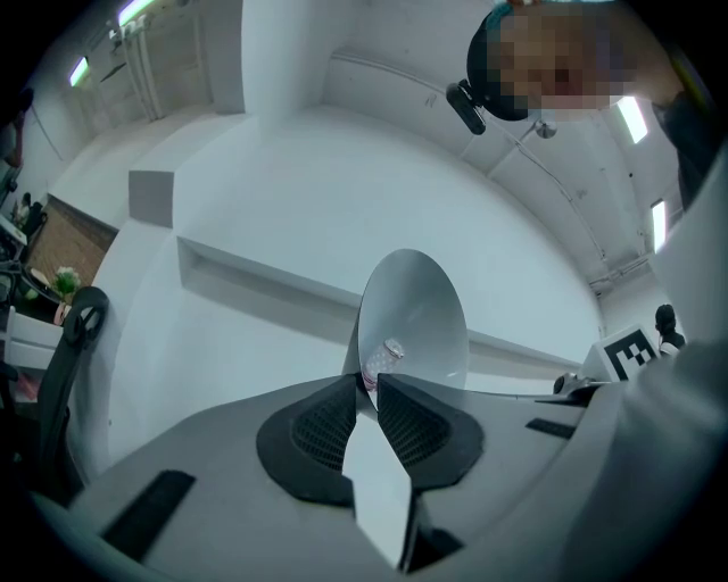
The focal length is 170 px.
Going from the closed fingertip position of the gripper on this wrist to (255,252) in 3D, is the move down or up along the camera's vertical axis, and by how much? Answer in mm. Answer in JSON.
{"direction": "up", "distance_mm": 173}

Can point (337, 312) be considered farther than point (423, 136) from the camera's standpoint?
No

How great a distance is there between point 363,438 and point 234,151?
1.29 m

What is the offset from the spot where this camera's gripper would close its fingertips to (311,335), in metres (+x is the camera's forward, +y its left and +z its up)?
(0.492, 0.203, -0.115)

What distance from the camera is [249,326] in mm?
550

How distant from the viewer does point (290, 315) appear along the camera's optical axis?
607 millimetres

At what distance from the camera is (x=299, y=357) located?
564mm

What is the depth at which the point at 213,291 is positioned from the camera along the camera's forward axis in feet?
1.80

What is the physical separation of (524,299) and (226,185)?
1.60 m

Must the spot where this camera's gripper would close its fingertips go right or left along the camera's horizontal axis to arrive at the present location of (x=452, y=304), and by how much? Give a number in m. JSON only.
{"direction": "right", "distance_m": 0.085}

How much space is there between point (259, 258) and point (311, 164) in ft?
1.79

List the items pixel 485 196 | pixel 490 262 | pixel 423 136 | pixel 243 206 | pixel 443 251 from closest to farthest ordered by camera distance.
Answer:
pixel 243 206 < pixel 443 251 < pixel 490 262 < pixel 485 196 < pixel 423 136

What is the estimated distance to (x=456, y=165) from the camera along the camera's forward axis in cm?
113.6

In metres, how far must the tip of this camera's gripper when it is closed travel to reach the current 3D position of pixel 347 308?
0.57

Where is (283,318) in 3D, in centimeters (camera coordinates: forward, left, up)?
(59.6, 29.8, -10.6)

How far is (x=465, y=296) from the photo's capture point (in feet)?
2.12

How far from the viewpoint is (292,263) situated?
511 mm

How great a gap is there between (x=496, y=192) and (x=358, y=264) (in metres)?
1.58

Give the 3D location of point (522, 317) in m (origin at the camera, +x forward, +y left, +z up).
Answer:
(0.719, -0.843, -0.147)

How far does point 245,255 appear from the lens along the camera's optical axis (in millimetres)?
477

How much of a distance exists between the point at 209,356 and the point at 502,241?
159.2 centimetres

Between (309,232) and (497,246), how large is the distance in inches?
40.61

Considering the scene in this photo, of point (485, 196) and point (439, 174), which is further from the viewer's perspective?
point (485, 196)

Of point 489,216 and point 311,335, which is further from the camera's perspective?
point 489,216

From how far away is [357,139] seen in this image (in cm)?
88.2

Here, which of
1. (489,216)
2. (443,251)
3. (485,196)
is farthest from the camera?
(485,196)

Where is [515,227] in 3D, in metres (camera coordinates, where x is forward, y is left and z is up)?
(1.062, -1.206, 0.498)
